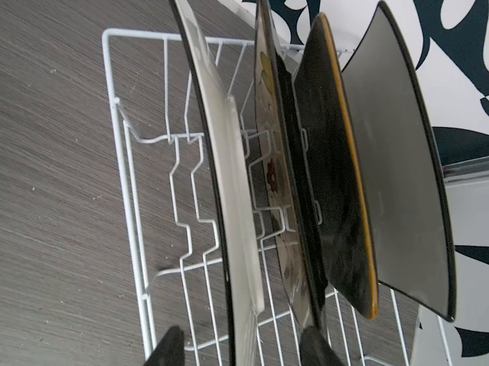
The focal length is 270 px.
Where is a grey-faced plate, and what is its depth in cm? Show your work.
Position in the image: (400, 165)
Opposite edges: (373, 17), (424, 305)
Span in the image = √((424 − 373)² + (305 − 17)²) = 292 px
True span ≈ 20.7 cm
Depth = focal length × true span / span in the image = 270 × 20.7 / 292 = 19.1 cm
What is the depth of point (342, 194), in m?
0.19
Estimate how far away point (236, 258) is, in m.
0.12
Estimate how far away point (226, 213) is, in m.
0.12
